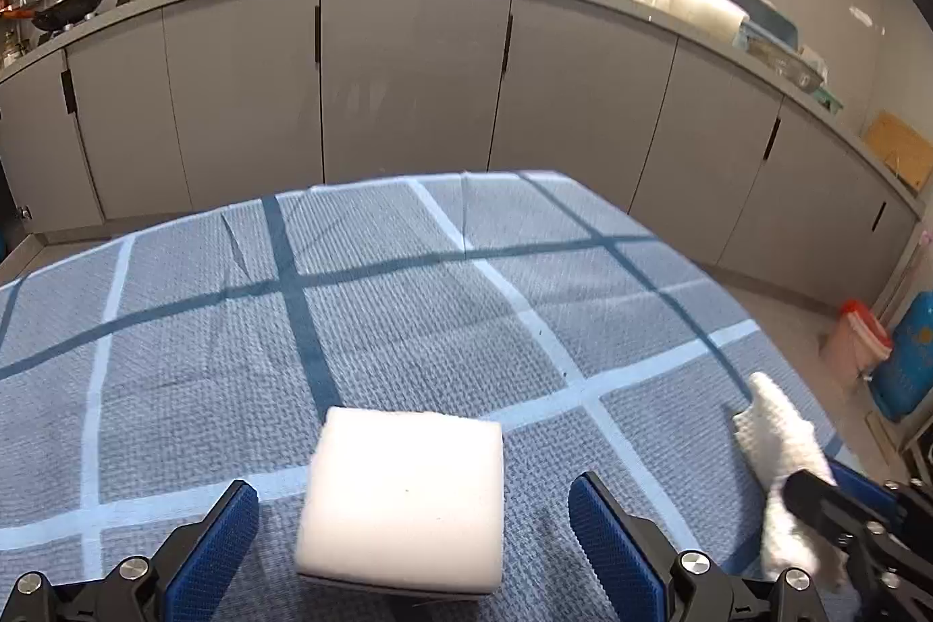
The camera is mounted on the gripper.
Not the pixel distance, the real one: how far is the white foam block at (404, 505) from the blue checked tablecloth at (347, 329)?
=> approx 10.0 cm
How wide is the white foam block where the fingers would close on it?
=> Around 5.4 cm, I'd say.
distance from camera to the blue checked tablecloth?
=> Around 18.7 cm.
